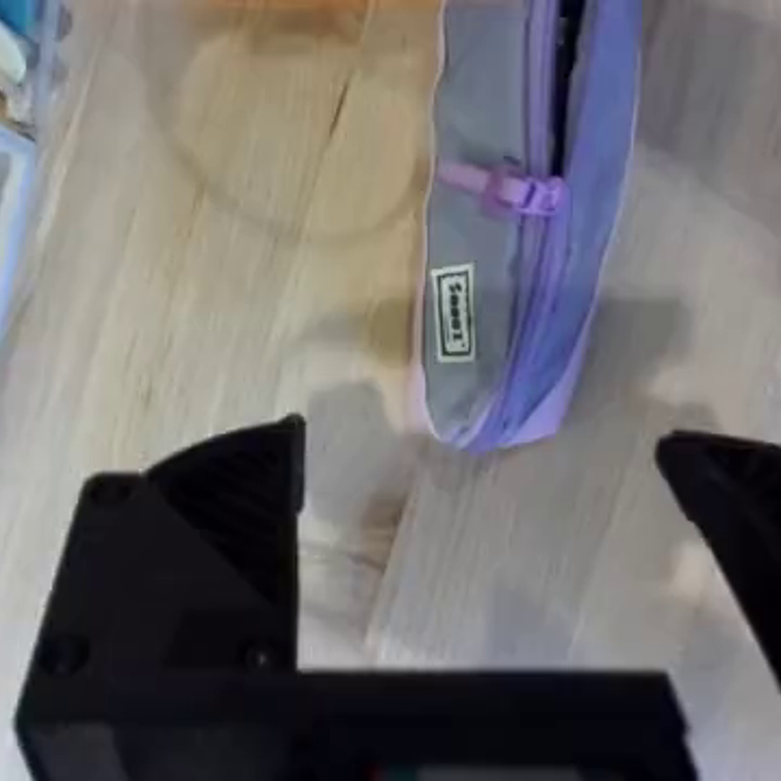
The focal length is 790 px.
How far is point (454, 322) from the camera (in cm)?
32.3
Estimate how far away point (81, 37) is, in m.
0.431
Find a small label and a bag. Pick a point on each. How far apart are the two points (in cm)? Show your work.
Small label: pixel (450, 278), depth ≈ 32.2 cm
Bag: pixel (541, 55), depth ≈ 27.9 cm
Difference in the image plane ≈ 7.6 cm
Depth difference = 32.2 - 27.9 = 4.3 cm
Straight-line distance = sqrt(difference in the image plane^2 + depth difference^2) = sqrt(7.6^2 + 4.3^2) = 8.7 cm
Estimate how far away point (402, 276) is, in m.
0.390
